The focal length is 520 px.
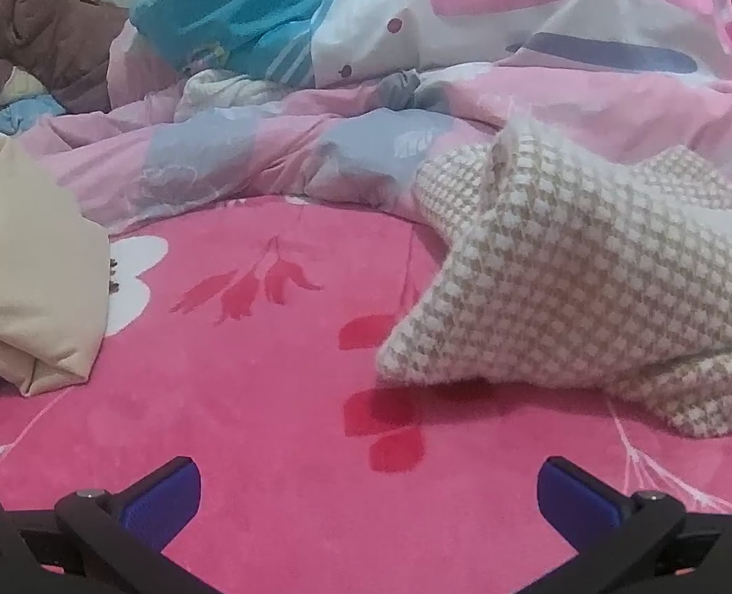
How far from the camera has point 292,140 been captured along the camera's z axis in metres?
0.668

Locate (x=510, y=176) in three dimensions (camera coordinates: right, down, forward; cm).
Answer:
(8.5, -7.2, 29.5)

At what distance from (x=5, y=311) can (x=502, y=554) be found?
1.286ft

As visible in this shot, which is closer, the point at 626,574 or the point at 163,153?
the point at 626,574

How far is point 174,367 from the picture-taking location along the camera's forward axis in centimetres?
39.1

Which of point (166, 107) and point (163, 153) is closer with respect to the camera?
point (163, 153)

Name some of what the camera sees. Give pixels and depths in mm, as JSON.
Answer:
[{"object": "pink quilt", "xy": [609, 94], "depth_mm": 550}]

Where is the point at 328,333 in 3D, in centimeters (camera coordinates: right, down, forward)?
(-3.1, 3.0, 42.3)

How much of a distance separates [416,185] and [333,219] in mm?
110

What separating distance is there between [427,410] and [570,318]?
114mm

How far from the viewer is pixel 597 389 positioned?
1.149 ft

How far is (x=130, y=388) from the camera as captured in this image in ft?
1.209

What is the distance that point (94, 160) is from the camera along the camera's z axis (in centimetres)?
60.3

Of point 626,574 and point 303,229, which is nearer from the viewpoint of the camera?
point 626,574

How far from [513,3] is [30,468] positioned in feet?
2.439

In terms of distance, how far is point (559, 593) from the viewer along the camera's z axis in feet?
0.201

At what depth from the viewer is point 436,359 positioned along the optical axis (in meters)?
0.319

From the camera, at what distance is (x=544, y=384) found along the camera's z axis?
33.6 cm
